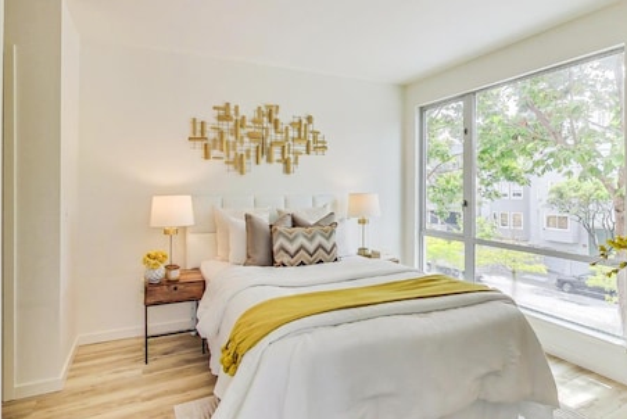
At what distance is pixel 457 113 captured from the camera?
410 cm

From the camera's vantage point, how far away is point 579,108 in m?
3.05

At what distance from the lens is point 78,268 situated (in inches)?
115

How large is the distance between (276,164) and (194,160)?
2.80 feet

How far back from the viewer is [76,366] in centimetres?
257

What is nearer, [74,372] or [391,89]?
[74,372]

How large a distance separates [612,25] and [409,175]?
2262 mm

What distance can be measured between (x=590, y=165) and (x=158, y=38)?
3.68 meters

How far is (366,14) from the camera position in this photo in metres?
2.75

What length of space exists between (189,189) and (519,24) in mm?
3148

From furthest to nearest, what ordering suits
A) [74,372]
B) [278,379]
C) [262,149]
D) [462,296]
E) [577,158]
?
1. [262,149]
2. [577,158]
3. [74,372]
4. [462,296]
5. [278,379]

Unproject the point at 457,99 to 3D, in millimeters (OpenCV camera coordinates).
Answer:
(1563, -1210, 4077)

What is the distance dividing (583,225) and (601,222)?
12 centimetres

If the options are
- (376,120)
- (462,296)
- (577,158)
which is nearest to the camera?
(462,296)

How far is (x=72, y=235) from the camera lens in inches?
110

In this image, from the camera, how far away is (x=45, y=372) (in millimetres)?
2230

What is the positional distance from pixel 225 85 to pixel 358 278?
2322 millimetres

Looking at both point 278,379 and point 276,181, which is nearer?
point 278,379

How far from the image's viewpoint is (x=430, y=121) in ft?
14.7

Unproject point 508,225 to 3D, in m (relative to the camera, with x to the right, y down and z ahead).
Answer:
(1.87, 0.16, 3.58)

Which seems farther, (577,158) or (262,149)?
(262,149)

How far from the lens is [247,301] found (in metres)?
2.03

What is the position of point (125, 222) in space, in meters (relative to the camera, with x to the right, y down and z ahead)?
(-1.72, 0.12, 3.12)
